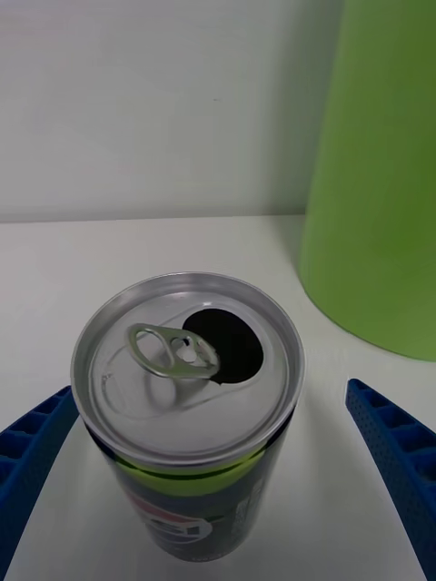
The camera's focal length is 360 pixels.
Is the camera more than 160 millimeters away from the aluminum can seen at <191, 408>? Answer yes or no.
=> No
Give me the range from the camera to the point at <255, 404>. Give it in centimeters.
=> 7.3 centimeters
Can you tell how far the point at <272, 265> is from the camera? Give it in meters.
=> 0.262 meters
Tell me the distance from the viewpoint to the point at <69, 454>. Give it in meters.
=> 0.164 meters
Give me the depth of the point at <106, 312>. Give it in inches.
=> 3.5 inches
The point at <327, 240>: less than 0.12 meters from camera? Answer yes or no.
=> No
